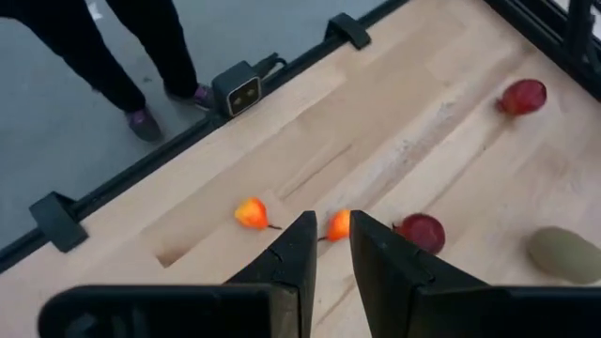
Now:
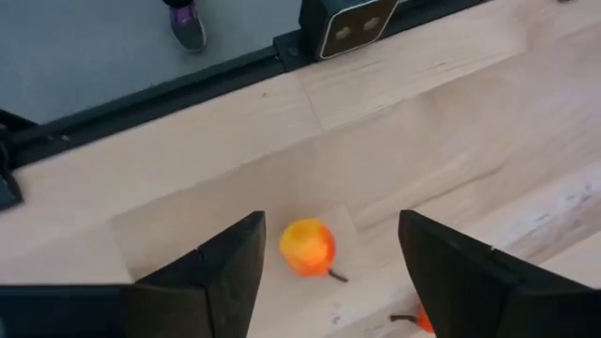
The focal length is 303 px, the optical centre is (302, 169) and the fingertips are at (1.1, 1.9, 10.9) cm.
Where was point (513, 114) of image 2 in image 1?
[350, 114]
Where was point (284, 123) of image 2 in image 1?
[223, 154]
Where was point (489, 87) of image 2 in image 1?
[333, 104]
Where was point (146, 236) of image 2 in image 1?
[162, 236]
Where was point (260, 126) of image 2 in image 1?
[210, 160]
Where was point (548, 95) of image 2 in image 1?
[367, 99]
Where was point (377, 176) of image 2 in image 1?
[283, 168]
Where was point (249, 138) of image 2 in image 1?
[206, 168]
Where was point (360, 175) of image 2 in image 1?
[273, 170]
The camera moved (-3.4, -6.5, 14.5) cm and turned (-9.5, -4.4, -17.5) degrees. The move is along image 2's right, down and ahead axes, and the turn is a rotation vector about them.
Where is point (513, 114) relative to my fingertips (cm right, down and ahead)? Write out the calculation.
In image 1: (350, 114)
Lens distortion: small
With the camera's turn undone = (350, 114) rotated by (9.5, 4.4, 17.5) degrees = (400, 81)
Parallax in x = 400 - 513 = -113 px
Pixels from centre = 400 - 302 = 98 px
Depth = (focal length * move right - pixels from centre * move ahead) / parallax = (303 * (-3.4) - 98 * 14.5) / (-113) = (-1030.2 - 1421) / (-113) = -2451.2 / (-113) = 21.7 cm
Right of the camera ≈ 15.3 cm
Down from the camera ≈ -4.0 cm
From the fingertips = (right, down, depth) - fingertips = (15.3, -4.0, 21.7) - (1.1, 1.9, 10.9) = (14.2, -5.9, 10.8) cm
Between the fingers? no
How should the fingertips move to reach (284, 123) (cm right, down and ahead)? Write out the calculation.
In image 1: (223, 154)
Lens distortion: small
With the camera's turn undone = (223, 154) rotated by (9.5, 4.4, 17.5) degrees = (261, 84)
Parallax in y = 84 - 123 = -39 px
Pixels from centre = 84 - 169 = -85 px
Depth = (focal length * move down - pixels from centre * move ahead) / parallax = (303 * (-6.5) - (-85) * 14.5) / (-39) = (-1969.5 - (-1232.5)) / (-39) = -737 / (-39) = 18.9 cm
Right of the camera = (x - centre x) * depth / focal length = (284 - 302) * 18.9 / 303 = -1.1 cm
Down from the camera = (y - centre y) * depth / focal length = (123 - 169) * 18.9 / 303 = -2.9 cm
From the fingertips = (right, down, depth) - fingertips = (-1.1, -2.9, 18.9) - (1.1, 1.9, 10.9) = (-2.2, -4.8, 8.0) cm
Between the fingers? no
